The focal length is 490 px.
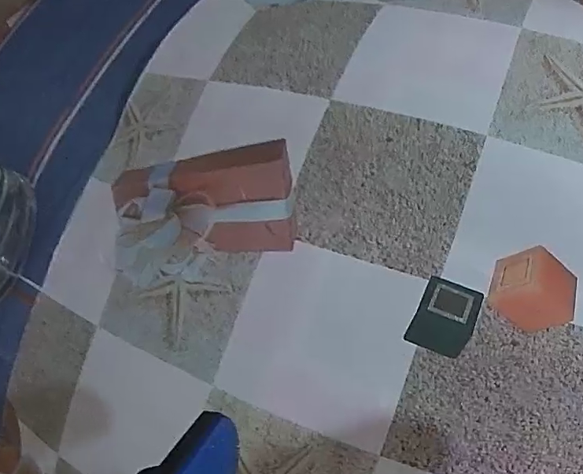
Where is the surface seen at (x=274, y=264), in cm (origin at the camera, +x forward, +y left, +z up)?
(18.1, 0.6, -1.0)

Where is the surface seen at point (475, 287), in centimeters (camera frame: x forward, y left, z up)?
(15.2, -6.1, -1.7)

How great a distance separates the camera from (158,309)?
192 mm

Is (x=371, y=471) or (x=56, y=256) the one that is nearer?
(x=371, y=471)

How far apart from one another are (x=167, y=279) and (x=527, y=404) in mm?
145

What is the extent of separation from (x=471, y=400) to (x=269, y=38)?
18.6cm

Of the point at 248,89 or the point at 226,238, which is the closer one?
the point at 226,238

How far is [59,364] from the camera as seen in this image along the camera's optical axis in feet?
0.662

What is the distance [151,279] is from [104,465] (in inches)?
3.15

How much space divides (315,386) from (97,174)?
0.159m

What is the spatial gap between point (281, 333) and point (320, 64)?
119mm

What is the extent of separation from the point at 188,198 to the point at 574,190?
156 mm

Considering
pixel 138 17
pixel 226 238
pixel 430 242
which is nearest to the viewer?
pixel 430 242

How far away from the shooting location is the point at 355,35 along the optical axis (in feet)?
0.689

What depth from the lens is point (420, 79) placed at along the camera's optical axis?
0.189 m

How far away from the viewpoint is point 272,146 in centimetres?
20.1

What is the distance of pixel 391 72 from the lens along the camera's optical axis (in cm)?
19.5

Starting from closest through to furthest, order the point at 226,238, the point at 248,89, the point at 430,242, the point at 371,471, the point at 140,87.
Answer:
the point at 371,471 → the point at 430,242 → the point at 226,238 → the point at 248,89 → the point at 140,87

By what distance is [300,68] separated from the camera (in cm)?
21.2

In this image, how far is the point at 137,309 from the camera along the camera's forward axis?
19.6 centimetres

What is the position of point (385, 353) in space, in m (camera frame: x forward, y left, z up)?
(0.155, -0.031, -0.038)

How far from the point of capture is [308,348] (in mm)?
164

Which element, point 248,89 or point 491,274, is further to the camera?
point 248,89
